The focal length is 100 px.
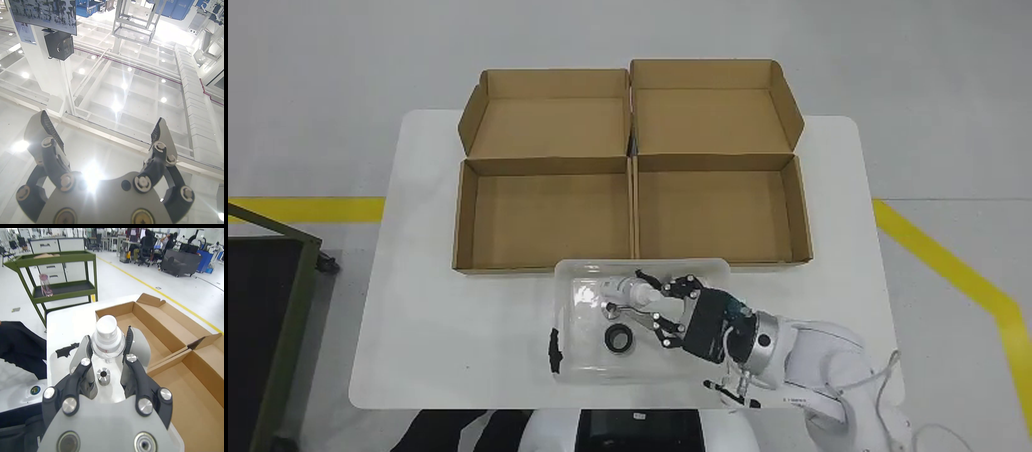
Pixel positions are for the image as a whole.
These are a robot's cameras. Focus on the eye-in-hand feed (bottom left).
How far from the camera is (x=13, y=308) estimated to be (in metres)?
1.579

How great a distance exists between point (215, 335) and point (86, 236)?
259.50 inches

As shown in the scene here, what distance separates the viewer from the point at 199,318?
1505 mm

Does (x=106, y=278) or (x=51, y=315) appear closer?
(x=51, y=315)

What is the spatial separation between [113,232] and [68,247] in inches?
193.89

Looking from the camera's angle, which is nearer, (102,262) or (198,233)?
(198,233)

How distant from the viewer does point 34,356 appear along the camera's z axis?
0.563m

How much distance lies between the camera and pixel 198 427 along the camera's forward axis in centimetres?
24.1

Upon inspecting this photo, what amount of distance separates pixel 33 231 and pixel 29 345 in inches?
248.31

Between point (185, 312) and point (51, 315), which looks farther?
point (185, 312)

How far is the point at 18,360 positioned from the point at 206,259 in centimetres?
506.9

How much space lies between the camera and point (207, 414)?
25.7 cm

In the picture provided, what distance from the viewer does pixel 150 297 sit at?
52.5 cm

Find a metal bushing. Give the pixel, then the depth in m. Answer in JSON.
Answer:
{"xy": [103, 375], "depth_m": 0.297}

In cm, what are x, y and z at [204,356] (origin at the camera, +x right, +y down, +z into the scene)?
(29.2, 5.4, 30.5)

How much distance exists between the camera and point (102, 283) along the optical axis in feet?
7.692

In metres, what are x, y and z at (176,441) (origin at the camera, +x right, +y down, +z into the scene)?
(0.112, 0.177, 0.164)

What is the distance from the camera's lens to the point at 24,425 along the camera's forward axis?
0.498 metres
